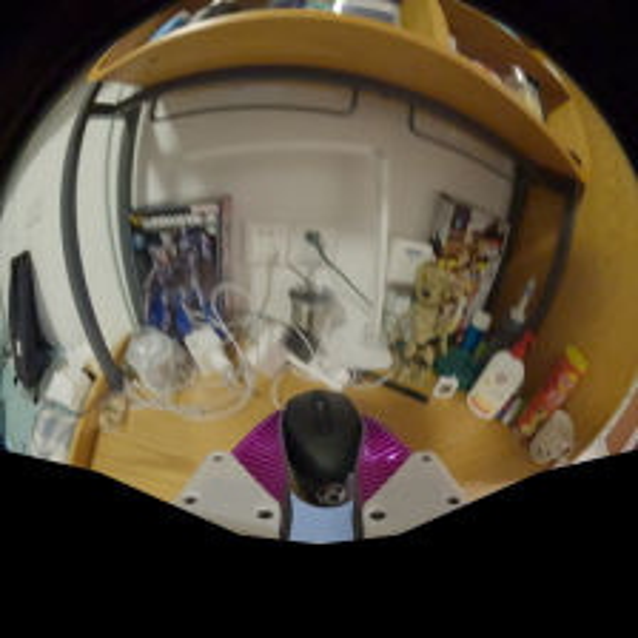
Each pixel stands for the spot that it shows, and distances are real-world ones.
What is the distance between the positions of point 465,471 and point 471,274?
17.49 inches

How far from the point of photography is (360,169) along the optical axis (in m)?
0.435

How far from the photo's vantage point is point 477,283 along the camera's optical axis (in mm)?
536

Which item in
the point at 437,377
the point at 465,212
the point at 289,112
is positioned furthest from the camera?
the point at 437,377

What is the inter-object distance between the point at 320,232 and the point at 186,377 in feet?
1.356

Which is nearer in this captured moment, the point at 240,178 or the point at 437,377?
the point at 240,178

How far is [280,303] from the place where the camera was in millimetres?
587

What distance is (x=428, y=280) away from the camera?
466mm

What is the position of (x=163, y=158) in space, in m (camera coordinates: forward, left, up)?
(0.359, 0.328, 0.337)

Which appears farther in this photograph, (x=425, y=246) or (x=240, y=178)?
(x=425, y=246)

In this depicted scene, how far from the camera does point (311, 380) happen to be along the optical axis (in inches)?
19.81

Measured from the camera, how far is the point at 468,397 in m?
0.474

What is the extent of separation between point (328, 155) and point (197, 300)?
15.46 inches

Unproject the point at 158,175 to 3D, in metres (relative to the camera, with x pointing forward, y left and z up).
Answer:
(0.378, 0.345, 0.306)

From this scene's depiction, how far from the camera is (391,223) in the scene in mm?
508

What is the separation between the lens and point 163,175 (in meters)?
0.382

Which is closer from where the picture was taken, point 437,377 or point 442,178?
point 442,178

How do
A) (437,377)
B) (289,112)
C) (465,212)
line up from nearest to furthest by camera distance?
1. (289,112)
2. (465,212)
3. (437,377)

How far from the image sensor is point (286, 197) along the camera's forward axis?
456 mm

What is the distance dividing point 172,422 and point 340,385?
32.7 centimetres

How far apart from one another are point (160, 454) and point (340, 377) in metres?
0.365

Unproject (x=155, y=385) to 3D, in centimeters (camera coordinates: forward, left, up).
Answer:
(39.0, 31.6, -13.0)

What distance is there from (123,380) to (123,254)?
10.67 inches
